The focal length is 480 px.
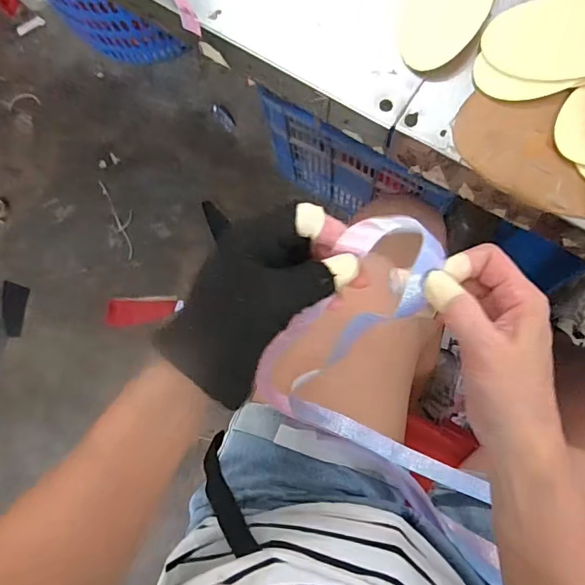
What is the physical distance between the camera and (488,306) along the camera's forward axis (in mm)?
283

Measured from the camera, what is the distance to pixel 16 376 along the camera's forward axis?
1106mm

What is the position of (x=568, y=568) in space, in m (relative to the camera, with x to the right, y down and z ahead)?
(0.155, 0.155, 0.245)

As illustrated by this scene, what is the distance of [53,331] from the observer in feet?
3.662

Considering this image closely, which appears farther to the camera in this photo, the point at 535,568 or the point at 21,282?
the point at 21,282

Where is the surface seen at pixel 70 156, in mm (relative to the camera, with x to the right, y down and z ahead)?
(-521, -317, 1208)

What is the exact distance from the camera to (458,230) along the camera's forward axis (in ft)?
3.500

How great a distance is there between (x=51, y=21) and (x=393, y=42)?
4.004ft

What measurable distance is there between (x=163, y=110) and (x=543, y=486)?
1.151 metres

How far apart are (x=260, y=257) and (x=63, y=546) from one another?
190 mm

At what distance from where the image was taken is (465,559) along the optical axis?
0.372 meters

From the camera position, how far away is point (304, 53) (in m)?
0.399

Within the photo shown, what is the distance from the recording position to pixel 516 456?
25.4 cm

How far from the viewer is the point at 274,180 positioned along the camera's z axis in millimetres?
1180

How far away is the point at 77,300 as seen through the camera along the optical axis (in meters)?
1.124

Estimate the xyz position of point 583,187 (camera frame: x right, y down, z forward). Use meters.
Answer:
(0.214, -0.076, 0.338)

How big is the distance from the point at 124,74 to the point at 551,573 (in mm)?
1333

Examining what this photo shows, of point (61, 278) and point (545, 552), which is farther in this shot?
point (61, 278)

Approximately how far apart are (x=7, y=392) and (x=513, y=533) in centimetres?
112.9

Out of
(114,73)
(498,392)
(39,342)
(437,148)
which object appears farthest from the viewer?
(114,73)

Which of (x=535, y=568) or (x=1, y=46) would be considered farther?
(x=1, y=46)

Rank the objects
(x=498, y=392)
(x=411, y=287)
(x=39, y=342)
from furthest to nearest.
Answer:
(x=39, y=342)
(x=411, y=287)
(x=498, y=392)

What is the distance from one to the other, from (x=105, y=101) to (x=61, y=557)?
44.94 inches
